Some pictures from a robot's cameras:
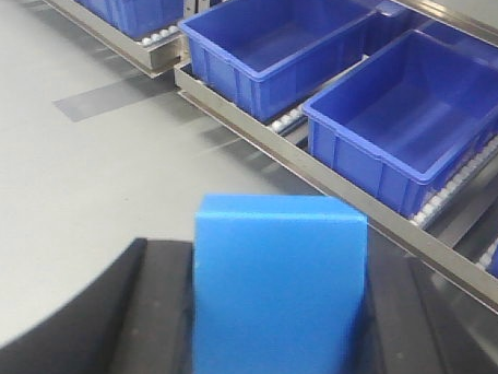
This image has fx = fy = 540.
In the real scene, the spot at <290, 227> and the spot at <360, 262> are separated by 1.6 cm, point to point.
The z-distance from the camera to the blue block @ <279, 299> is 10.7 cm.
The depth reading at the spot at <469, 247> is 124.1 cm.
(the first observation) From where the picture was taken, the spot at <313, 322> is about 10.9 cm away.
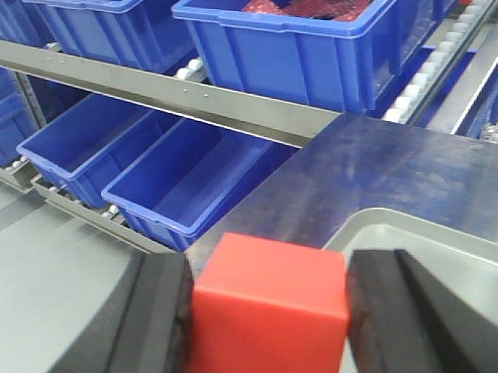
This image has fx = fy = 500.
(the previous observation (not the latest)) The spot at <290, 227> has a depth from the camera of 10.3 cm.
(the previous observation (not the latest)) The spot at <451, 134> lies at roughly 139.2 cm from the camera.
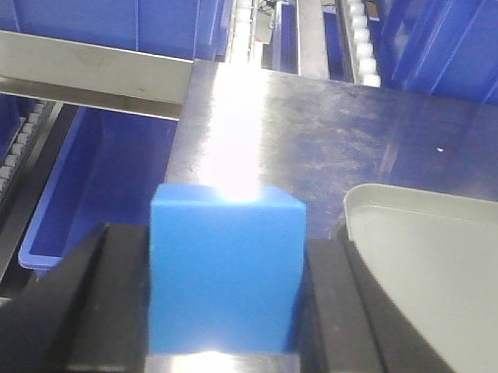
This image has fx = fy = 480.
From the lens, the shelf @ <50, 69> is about 57.4 cm away.
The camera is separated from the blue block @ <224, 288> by 10.4 cm.
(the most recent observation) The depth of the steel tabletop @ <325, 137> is 48.4 cm.
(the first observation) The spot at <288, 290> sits 10.6 cm from the camera.
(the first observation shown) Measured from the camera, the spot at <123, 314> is 9.1 cm away.
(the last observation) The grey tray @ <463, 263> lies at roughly 38.5 cm from the camera.
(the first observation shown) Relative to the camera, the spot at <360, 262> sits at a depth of 10.6 cm.
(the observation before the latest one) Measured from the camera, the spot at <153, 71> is 97.9 cm away.
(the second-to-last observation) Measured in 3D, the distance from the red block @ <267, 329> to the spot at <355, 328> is 1.8 cm.
